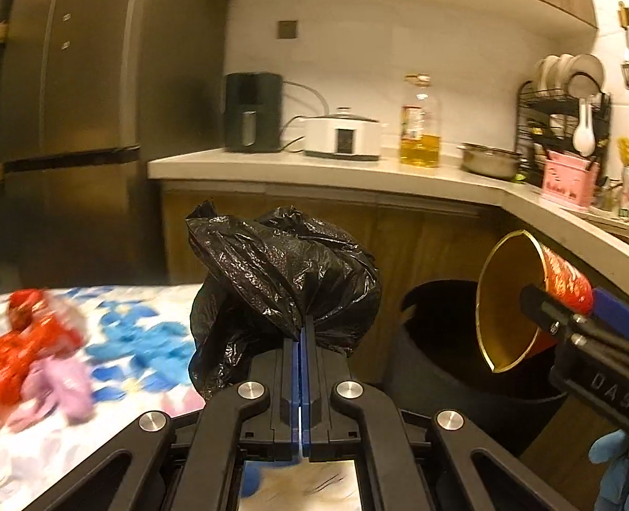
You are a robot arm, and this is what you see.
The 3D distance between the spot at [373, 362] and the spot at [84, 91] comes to 118.9 centimeters.
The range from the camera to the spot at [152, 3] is 59.0 centimeters.
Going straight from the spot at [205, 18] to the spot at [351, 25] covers 59.3 centimeters.
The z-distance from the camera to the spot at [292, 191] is 81.0 centimeters.
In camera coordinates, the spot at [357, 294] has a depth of 13.0 centimeters.
